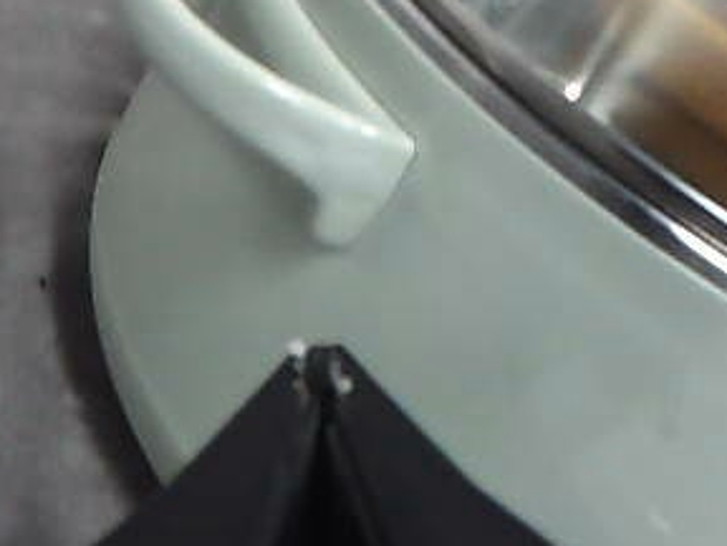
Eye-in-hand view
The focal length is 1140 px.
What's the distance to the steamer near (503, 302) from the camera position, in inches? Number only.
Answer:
7.3
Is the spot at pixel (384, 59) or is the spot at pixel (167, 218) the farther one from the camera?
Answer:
spot at pixel (167, 218)
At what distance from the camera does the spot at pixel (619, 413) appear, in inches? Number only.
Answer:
7.3
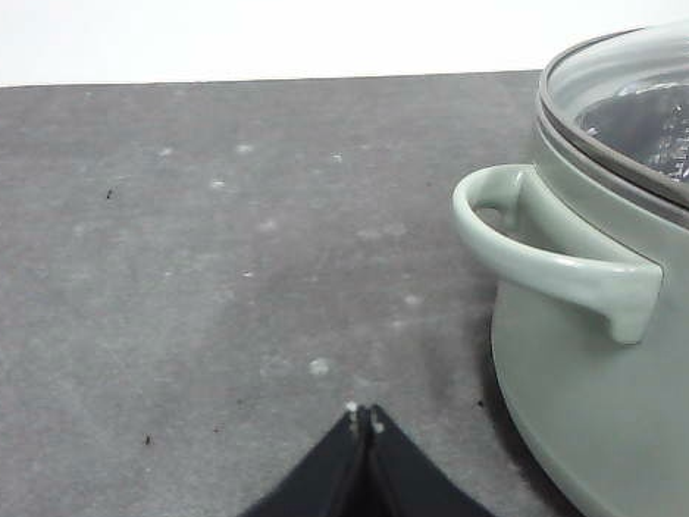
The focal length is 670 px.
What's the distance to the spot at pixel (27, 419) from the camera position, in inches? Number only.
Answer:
11.8
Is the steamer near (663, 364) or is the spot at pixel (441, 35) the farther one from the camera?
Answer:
spot at pixel (441, 35)
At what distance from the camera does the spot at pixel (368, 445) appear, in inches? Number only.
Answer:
4.3
